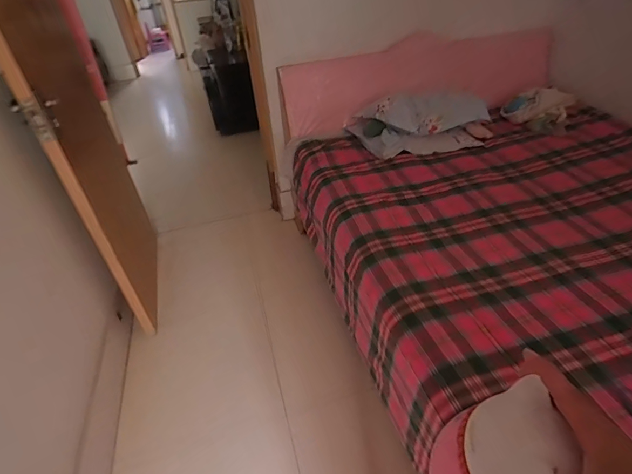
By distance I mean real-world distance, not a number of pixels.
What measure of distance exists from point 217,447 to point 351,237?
0.849 meters

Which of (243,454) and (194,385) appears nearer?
(243,454)

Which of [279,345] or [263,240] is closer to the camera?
[279,345]

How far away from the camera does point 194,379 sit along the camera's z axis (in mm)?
1488

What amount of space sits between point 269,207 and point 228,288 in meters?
0.791

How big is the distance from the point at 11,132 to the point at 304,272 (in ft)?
3.916

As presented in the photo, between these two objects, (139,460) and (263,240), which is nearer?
(139,460)

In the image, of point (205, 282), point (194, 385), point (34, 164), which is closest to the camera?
point (34, 164)

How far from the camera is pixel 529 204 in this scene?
4.256 feet

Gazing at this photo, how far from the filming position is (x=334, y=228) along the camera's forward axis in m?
1.431

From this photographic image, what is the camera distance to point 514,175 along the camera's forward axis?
1.497 m

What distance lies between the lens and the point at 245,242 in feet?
6.576

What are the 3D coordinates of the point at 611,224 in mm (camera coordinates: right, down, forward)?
(980, -41, 1236)

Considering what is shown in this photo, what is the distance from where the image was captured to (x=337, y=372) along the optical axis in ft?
4.574

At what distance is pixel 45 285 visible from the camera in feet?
3.853

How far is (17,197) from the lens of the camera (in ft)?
3.740

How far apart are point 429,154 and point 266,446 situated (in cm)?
134.2

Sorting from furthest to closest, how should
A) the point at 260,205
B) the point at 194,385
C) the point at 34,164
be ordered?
1. the point at 260,205
2. the point at 194,385
3. the point at 34,164

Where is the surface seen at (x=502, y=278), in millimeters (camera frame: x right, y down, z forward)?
(538, 119, 1078)

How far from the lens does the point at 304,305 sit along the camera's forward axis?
164.0 centimetres

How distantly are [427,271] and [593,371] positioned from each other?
1.476ft

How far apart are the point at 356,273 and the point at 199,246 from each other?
1.136 metres

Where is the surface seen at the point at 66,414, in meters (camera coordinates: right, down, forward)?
(-0.732, 0.521, 1.106)
